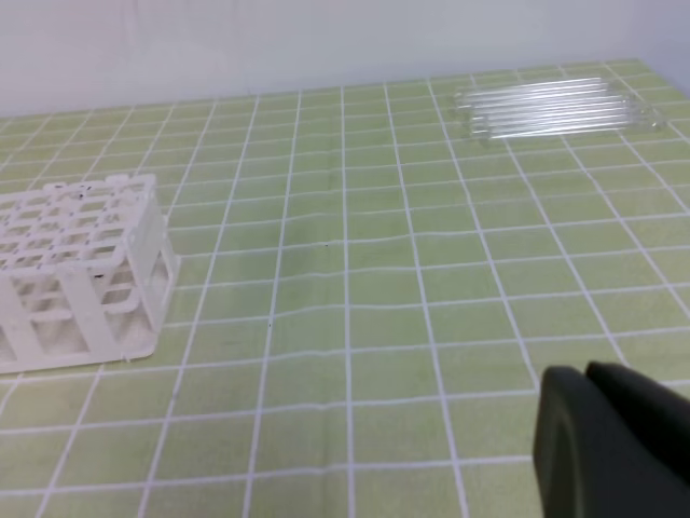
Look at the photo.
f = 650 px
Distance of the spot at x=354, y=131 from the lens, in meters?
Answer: 0.63 m
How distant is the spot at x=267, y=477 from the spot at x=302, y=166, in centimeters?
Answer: 34 cm
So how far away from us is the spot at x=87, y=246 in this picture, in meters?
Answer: 0.36 m
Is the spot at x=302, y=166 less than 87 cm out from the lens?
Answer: Yes
